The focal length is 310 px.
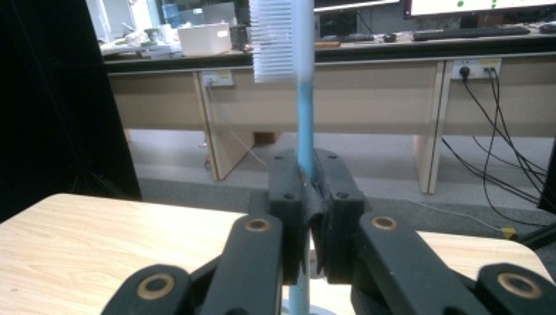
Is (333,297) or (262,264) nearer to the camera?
(262,264)

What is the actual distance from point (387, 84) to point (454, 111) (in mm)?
295

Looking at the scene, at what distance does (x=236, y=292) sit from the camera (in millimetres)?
50

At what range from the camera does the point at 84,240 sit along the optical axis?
458 millimetres

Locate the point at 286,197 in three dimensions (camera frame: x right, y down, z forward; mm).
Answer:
(2, 10, 79)

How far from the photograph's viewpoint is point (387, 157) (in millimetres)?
1941

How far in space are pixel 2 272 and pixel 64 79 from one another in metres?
1.091

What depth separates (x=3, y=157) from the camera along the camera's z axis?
118.7cm

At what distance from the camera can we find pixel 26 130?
1249mm

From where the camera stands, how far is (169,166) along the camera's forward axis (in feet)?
7.079

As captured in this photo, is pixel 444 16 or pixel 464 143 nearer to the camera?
pixel 444 16

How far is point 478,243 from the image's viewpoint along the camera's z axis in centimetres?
38.2

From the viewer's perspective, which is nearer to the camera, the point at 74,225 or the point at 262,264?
the point at 262,264

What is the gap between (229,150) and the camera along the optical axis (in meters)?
1.903

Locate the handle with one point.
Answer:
(305,126)

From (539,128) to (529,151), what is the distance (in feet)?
0.958

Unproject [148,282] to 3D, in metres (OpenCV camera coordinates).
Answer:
(-0.023, 0.022, 0.055)

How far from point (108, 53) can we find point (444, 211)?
6.193 feet
